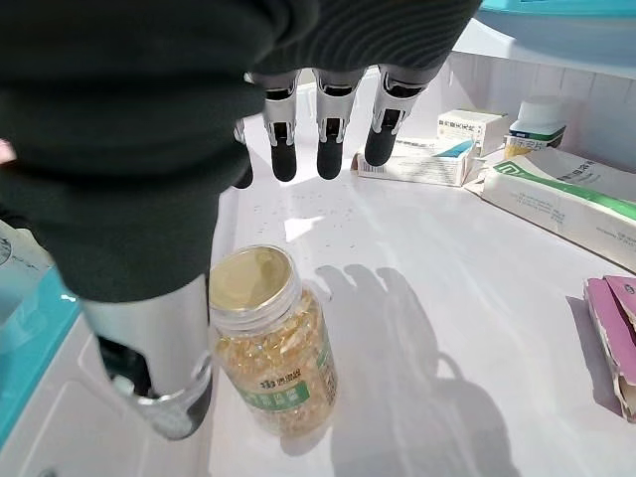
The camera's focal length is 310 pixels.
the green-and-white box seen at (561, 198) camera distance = 23.9 cm
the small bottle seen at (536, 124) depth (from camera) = 30.9 cm
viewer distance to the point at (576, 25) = 20.4 cm
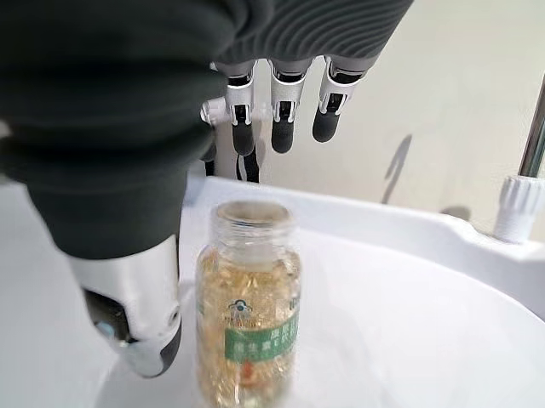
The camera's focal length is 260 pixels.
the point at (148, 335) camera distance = 6.5 cm
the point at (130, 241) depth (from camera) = 5.1 cm
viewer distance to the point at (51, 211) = 4.6 cm
